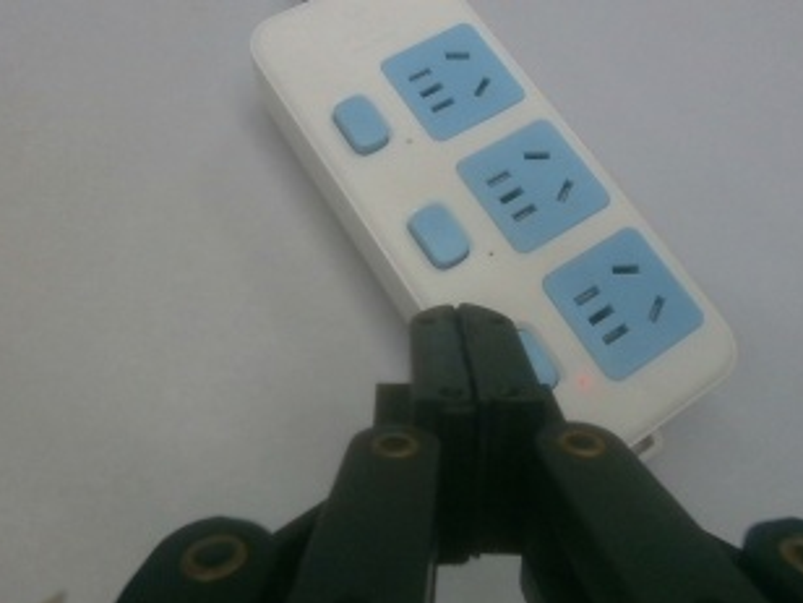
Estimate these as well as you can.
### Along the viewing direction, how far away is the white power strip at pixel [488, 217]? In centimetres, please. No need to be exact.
Maybe 16 cm.

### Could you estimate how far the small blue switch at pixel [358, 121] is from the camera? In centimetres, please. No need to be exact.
Maybe 16 cm.

